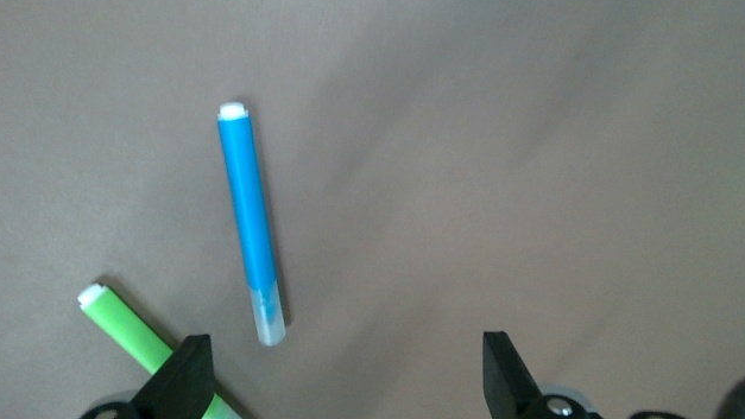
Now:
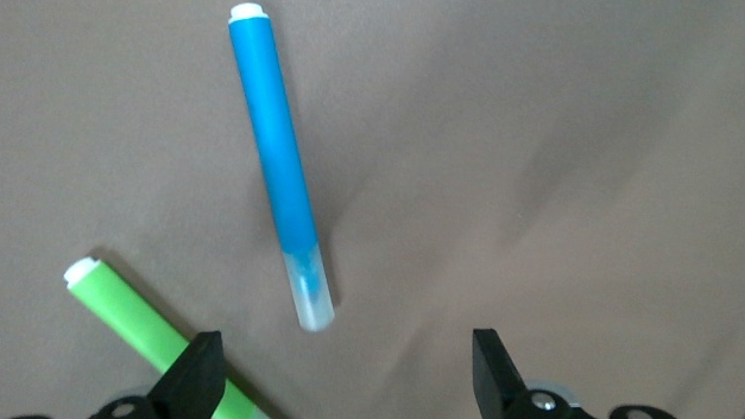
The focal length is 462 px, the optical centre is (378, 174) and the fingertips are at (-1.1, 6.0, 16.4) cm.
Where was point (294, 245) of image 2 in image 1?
[257, 283]
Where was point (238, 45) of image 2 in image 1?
[224, 138]
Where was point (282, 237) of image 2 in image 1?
[249, 277]
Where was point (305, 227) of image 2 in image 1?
[267, 269]
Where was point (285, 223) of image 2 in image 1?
[252, 267]
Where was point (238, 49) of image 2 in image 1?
[224, 141]
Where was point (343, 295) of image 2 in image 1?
[293, 317]
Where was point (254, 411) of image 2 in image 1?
[220, 402]
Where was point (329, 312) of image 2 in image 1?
[282, 331]
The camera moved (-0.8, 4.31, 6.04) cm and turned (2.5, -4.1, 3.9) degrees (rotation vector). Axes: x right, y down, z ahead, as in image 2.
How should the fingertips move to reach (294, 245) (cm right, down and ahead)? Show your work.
Same point in image 1: (257, 283)
Lens distortion: small
With the camera's turn undone = (257, 283) rotated by (-2.5, 4.1, -3.9) degrees = (299, 310)
Shift in y = 310 − 245 = 65 px
Pixels from centre = 310 − 174 = 136 px
Depth = (focal length × move down − pixels from centre × move ahead) ÷ shift = (462 × 4.31 − 136 × 6.04) ÷ 65 = (1991.22 − 821.44) ÷ 65 = 1169.78 ÷ 65 = 18.0 cm
Right of the camera = (x − centre x) × depth ÷ focal length = (294 − 378) × 18.0 ÷ 462 = -3.3 cm
Down from the camera = (y − centre y) × depth ÷ focal length = (245 − 174) × 18.0 ÷ 462 = 2.8 cm
From the fingertips = (right, down, depth) − fingertips = (-3.3, 2.8, 18.0) − (-1.1, 6.0, 16.4) = (-2.2, -3.2, 1.6) cm
Between the fingers? no
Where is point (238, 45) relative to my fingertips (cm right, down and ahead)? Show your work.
Same point in image 1: (224, 138)
Lens distortion: small
With the camera's turn undone = (224, 138) rotated by (-2.5, 4.1, -3.9) degrees = (259, 168)
Shift in y = 168 − 45 = 123 px
Pixels from centre = 168 − 174 = -6 px
Depth = (focal length × move down − pixels from centre × move ahead) ÷ shift = (462 × 4.31 − (-6) × 6.04) ÷ 123 = (1991.22 − (-36.24)) ÷ 123 = 2027.46 ÷ 123 = 16.5 cm
Right of the camera = (x − centre x) × depth ÷ focal length = (238 − 378) × 16.5 ÷ 462 = -5.0 cm
Down from the camera = (y − centre y) × depth ÷ focal length = (45 − 174) × 16.5 ÷ 462 = -4.6 cm
From the fingertips = (right, down, depth) − fingertips = (-5.0, -4.6, 16.5) − (-1.1, 6.0, 16.4) = (-3.9, -10.6, 0.1) cm
Between the fingers? no
